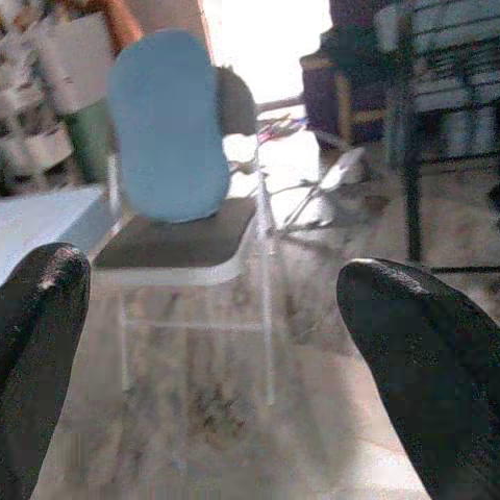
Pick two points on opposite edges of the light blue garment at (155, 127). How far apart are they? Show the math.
True size ≈ 25.1 cm
Opposite edges: (117, 133), (216, 120)
Size in pixels = √((216 - 117)² + (133 - 120)²) = 100 px
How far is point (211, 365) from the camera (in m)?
1.118
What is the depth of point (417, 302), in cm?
7.7
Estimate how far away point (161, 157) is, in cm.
101.4
